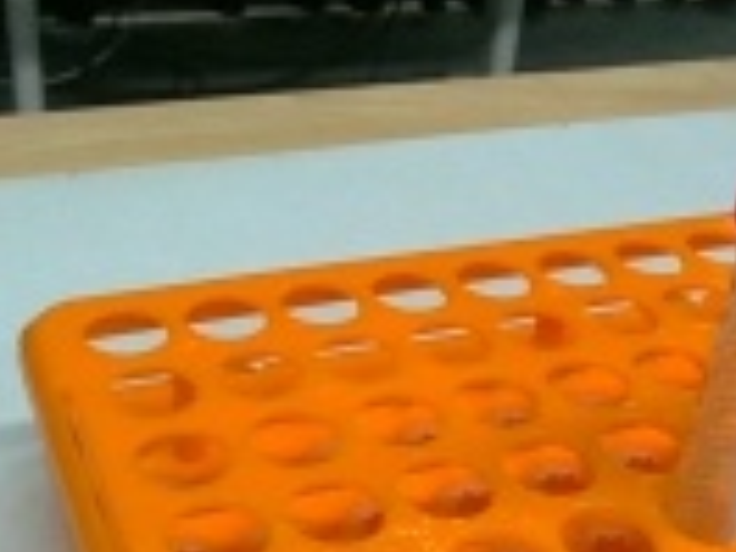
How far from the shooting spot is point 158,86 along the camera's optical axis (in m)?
2.03

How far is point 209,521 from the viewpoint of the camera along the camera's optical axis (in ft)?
0.71

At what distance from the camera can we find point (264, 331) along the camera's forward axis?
10.58 inches

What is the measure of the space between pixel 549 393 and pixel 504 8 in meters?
1.77

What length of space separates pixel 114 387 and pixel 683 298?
0.14 meters

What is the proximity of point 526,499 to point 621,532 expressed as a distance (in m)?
0.02

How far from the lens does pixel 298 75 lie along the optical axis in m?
2.14

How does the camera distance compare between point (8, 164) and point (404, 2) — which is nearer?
point (8, 164)

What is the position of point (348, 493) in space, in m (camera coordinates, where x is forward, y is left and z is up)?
(0.225, 0.004, -0.041)

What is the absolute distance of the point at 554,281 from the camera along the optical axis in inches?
11.74

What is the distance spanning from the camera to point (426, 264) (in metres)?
0.30

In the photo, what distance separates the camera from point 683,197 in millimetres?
457

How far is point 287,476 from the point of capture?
227 mm

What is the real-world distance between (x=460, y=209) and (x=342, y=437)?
0.20m

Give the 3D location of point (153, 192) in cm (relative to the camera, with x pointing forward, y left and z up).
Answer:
(42.3, 7.4, 2.8)

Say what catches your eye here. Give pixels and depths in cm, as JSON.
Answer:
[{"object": "orange tube rack", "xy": [437, 538], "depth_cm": 21.6}]

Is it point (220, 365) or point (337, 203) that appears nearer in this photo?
point (220, 365)

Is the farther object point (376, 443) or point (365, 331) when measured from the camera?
point (365, 331)
